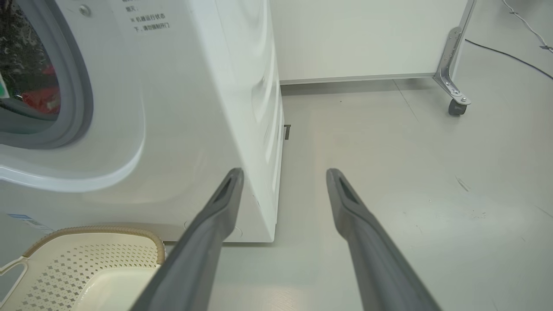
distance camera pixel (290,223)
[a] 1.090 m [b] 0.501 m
b
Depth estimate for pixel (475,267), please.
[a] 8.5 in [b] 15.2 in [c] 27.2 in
b
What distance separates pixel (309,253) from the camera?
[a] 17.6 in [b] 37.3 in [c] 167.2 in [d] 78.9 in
a
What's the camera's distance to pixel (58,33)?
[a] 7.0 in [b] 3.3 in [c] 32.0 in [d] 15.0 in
a
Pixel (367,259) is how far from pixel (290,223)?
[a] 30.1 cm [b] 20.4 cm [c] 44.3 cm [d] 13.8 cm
c
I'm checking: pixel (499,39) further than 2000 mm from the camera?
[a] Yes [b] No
b
